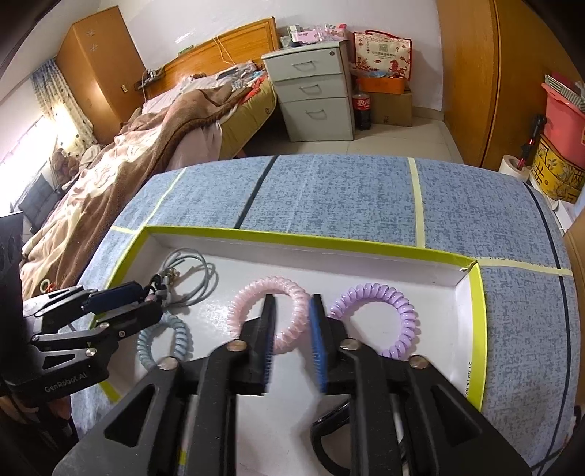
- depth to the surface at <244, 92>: 0.935 m
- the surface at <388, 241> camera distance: 0.153 m
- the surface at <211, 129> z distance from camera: 0.728 m
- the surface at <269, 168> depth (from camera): 0.242 m
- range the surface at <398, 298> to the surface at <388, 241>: 0.048 m
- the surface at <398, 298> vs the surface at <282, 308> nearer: the surface at <398, 298>
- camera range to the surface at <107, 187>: 0.597 m
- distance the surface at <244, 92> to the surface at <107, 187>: 0.791 m
